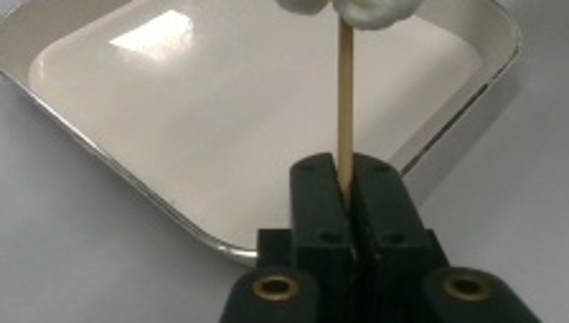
The distance from the tray at pixel x=59, y=3 to the surface at x=440, y=189 is 15.6cm.
The distance from the surface at x=39, y=59 to the surface at x=562, y=212 is 19.0cm.
The distance from the surface at x=331, y=110 to the surface at x=384, y=288 is 12.3cm.
The distance from the surface at x=227, y=41 to the surface at x=232, y=316 is 16.7cm.
